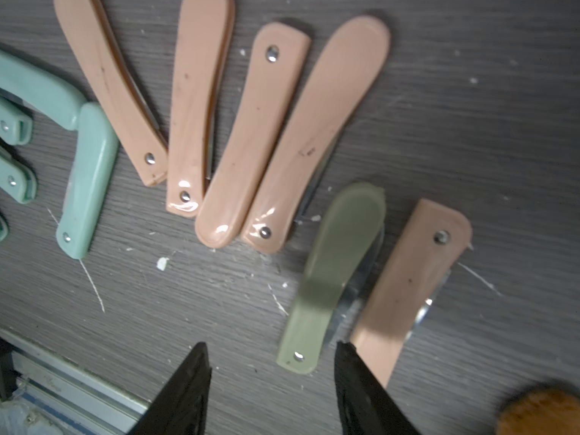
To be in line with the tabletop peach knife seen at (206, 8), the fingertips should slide 3.1 cm to the left.
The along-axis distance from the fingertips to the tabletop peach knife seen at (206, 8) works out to 6.4 cm.
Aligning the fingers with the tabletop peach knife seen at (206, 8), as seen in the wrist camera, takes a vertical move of 11.0 cm up.
